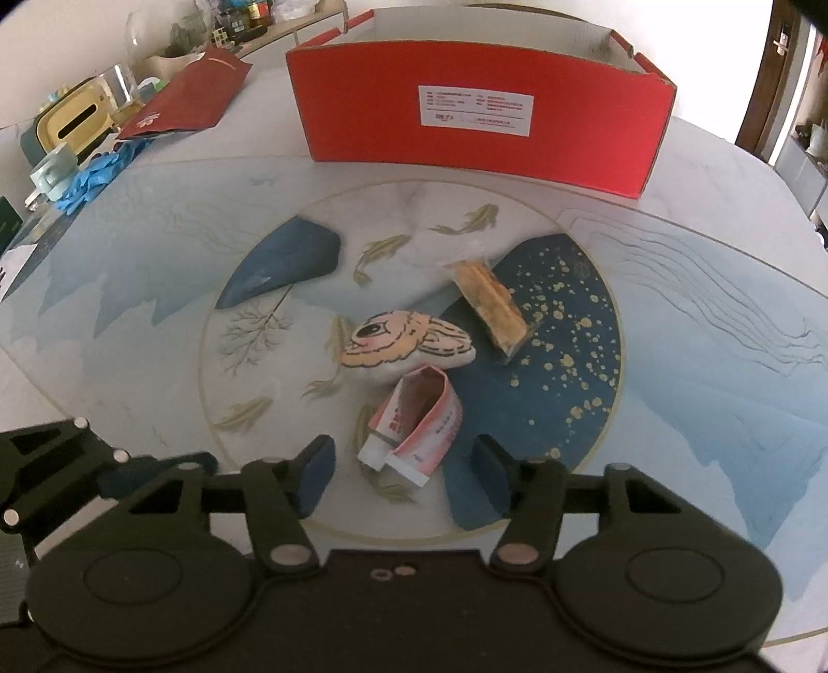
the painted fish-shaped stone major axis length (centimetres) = 5
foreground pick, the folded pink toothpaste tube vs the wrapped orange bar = folded pink toothpaste tube
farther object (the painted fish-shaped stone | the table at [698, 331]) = table
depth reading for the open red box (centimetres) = 23
